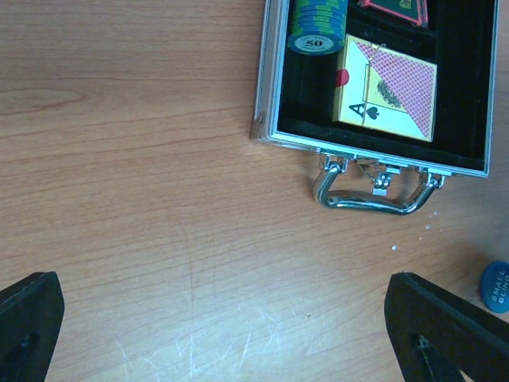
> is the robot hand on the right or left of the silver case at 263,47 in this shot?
Left.
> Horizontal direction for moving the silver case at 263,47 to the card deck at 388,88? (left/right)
Right.
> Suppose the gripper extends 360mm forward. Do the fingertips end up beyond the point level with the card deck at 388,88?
Yes.
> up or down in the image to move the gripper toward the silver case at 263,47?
Up.
